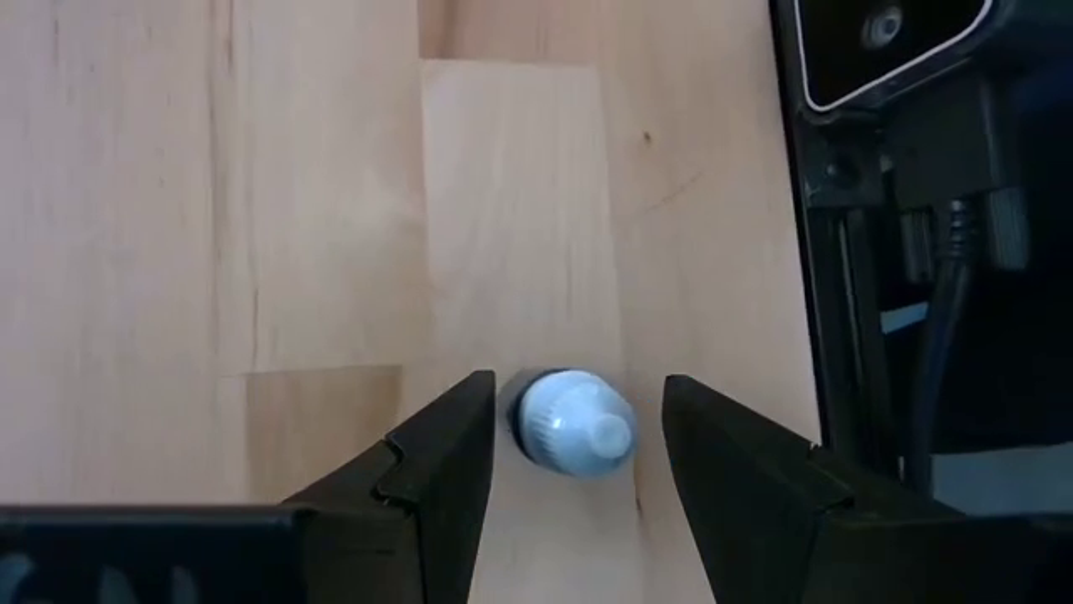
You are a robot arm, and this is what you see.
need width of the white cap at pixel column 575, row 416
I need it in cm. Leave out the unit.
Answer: 2.4
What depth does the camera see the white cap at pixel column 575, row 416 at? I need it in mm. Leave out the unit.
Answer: 104
